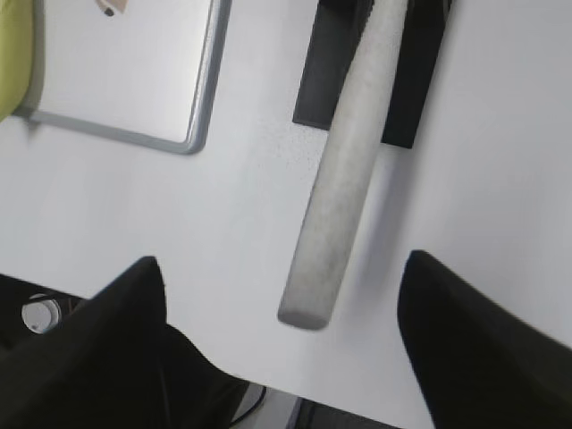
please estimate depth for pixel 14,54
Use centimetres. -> 27.2 cm
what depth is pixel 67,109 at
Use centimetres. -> 29.7 cm
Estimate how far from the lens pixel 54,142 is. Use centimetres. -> 30.6 cm
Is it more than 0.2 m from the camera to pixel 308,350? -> yes
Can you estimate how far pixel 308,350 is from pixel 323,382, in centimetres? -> 2.5 cm
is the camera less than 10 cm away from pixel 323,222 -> no
